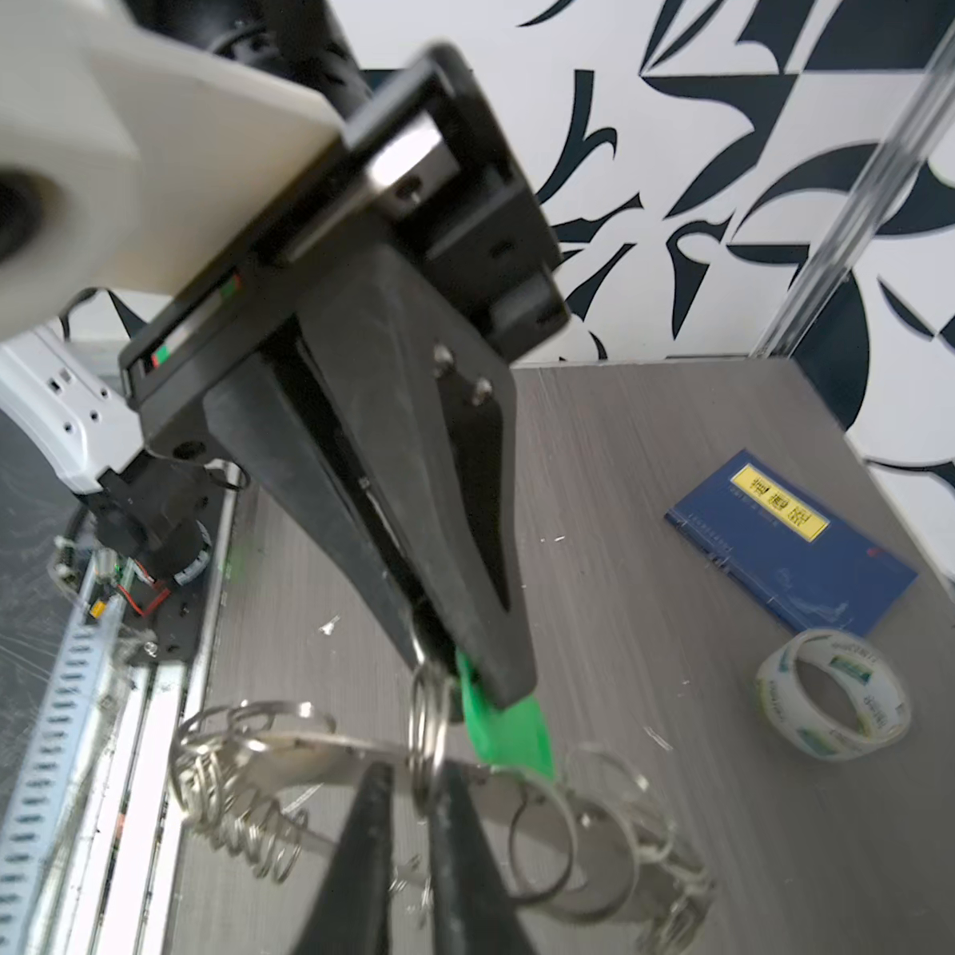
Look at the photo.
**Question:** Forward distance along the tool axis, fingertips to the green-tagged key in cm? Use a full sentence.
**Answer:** Along the gripper's pointing direction, the green-tagged key lies ahead of the fingertips by 0.9 cm.

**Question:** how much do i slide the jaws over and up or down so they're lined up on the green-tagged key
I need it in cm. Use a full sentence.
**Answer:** Aligning the claw with the green-tagged key in the gripper's frame takes 1.9 cm right and 0.0 cm up.

